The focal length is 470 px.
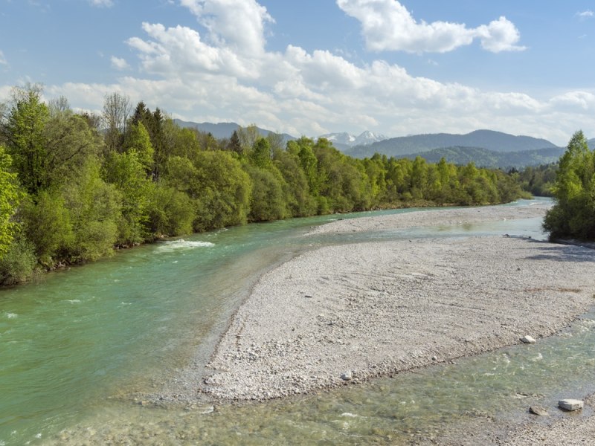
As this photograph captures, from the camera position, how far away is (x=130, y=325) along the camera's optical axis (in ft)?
66.4

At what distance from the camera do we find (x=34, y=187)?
118 ft

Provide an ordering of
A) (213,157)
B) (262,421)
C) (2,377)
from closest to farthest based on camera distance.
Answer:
1. (262,421)
2. (2,377)
3. (213,157)

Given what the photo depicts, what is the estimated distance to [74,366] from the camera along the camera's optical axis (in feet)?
51.8

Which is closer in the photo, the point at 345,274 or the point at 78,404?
the point at 78,404

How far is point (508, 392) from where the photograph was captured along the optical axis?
1402 cm

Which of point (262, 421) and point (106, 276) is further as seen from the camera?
point (106, 276)

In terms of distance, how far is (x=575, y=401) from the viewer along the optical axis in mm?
13177

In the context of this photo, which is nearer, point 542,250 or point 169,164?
point 542,250

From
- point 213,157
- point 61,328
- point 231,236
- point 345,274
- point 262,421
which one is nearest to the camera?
point 262,421

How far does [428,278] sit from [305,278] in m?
7.35

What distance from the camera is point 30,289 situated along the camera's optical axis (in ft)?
85.7

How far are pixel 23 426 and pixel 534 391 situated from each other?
14219mm

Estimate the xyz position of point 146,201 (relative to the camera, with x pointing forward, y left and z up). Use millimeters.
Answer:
(46993, 15372, 2156)

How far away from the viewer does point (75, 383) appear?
14495mm

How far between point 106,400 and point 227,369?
3837 mm

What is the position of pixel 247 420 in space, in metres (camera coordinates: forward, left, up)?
(12.26, 1.33, -5.17)

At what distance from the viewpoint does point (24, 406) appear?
42.5 feet

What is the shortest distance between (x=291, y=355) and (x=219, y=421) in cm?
463

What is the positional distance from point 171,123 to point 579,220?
191 feet

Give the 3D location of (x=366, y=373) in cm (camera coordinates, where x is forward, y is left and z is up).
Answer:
(1511, -216, -478)

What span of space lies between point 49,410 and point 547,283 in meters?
25.8

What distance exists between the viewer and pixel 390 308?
72.0 ft
